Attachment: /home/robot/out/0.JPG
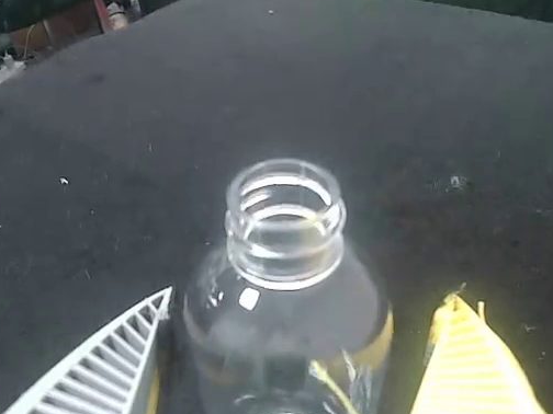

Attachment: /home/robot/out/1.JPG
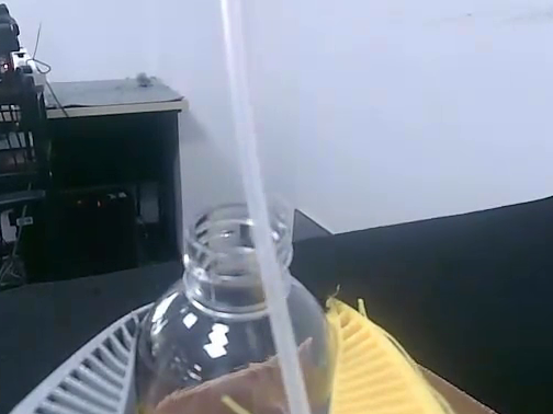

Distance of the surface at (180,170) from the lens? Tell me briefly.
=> Maybe 1.860 m.
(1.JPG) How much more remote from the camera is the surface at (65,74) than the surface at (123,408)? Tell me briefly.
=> About 1.572 m.
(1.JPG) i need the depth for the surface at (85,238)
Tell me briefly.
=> Around 1.570 m.
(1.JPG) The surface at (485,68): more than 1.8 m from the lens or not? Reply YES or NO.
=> NO
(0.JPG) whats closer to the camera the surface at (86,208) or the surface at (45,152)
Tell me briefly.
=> Should be the surface at (86,208).
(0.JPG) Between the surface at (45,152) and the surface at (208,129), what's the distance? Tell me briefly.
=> Roughly 0.105 m.
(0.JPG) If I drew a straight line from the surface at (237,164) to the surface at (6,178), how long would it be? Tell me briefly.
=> Straight line: 0.140 m.
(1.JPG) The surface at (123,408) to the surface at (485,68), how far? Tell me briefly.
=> Somewhere around 1.026 m.
